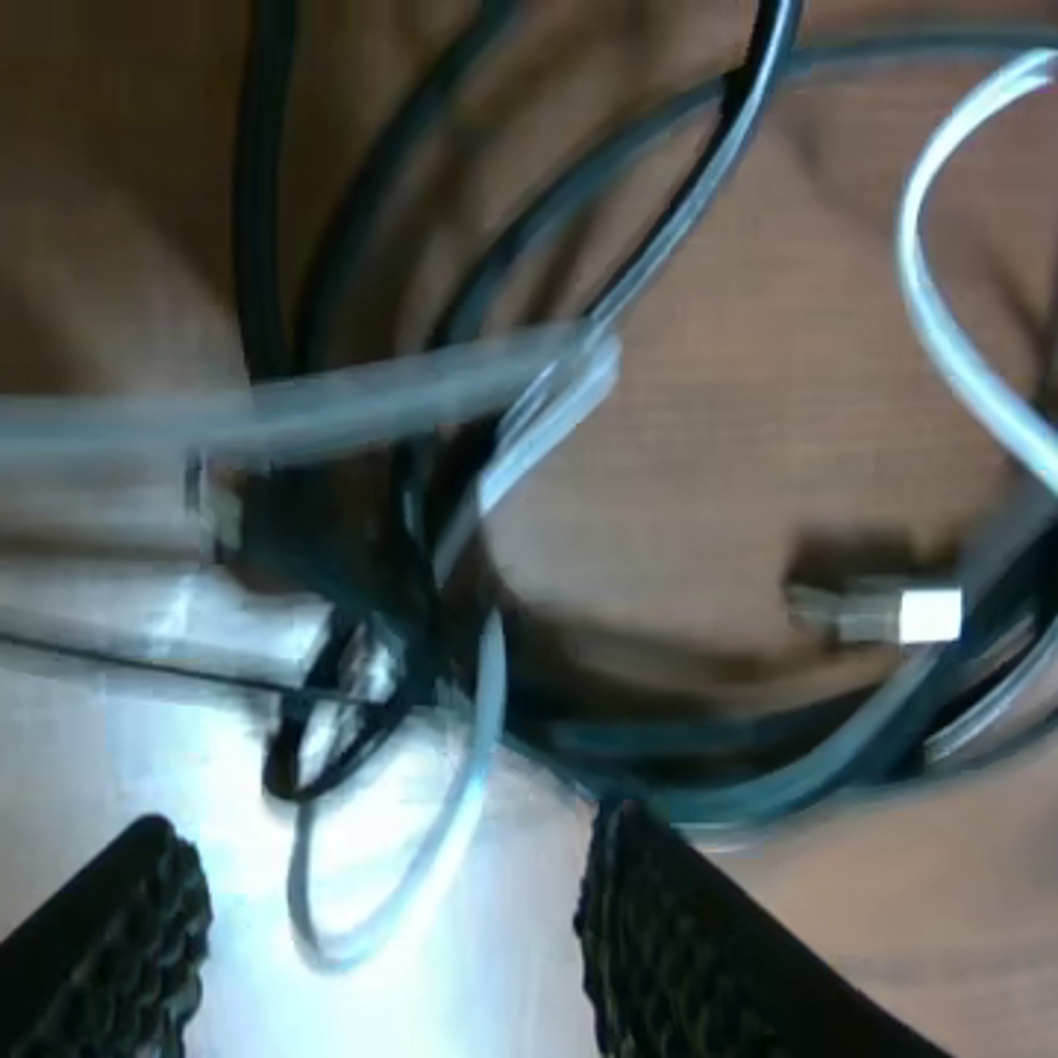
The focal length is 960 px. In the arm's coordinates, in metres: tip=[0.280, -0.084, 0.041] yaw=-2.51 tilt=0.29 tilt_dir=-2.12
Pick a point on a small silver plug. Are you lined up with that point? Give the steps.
Small silver plug: pixel (871, 612)
Going straight down, the gripper lands at: (295, 639)
Gap right in the image: about 0.099 m
Gap up in the image: about -0.004 m
Image right, in the arm's axes = (cos(yaw), sin(yaw)) = (cos(-2.51), sin(-2.51)) = (-0.807, -0.590)
Image up, in the arm's axes = (-sin(yaw), cos(yaw)) = (0.590, -0.807)
Move = gap right * image right + gap up * image up = 0.099 * (-0.807, -0.590) + (-0.004) * (0.590, -0.807) = (-0.082, -0.055) m
Target = tip + move = (0.280, -0.084) + (-0.082, -0.055) = (0.198, -0.139) m
Distance to move = sqrt((-0.082)^2 + (-0.055)^2) = 0.099 m
Lined up (within 0.02 m)? 0.099 >= 0.02, so no
